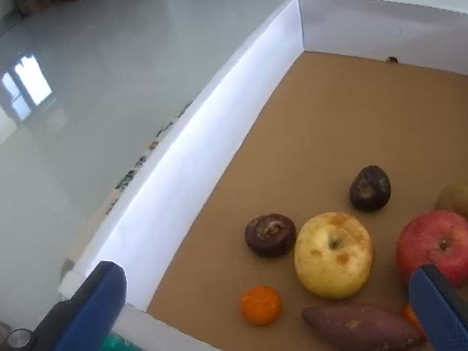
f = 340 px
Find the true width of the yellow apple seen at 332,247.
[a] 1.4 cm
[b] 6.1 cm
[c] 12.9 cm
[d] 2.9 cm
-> b
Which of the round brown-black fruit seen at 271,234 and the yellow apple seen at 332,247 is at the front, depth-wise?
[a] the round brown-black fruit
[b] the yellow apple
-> b
